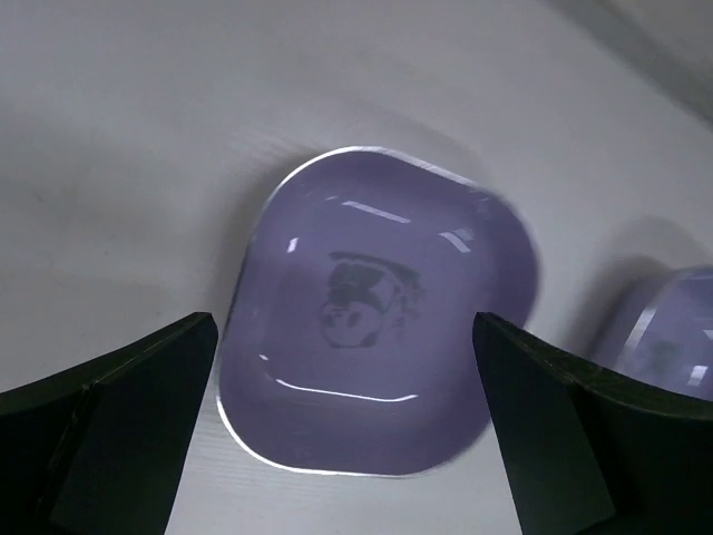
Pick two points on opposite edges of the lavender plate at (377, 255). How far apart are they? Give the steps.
Real span ≈ 16.4 cm
Edges: (315, 472), (432, 167)
Span in the image = sqrt((432 - 315)^2 + (472 - 167)^2) = 327 px
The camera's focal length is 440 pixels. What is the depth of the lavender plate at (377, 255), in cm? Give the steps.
Depth = focal length * real span / span in the image = 440 * 16.4 / 327 = 22.1 cm
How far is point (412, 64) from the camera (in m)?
0.200
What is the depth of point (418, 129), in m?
0.207
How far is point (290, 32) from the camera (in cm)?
18.0
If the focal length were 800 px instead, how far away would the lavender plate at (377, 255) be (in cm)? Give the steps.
Depth = focal length * real span / span in the image = 800 * 16.4 / 327 = 40.1 cm
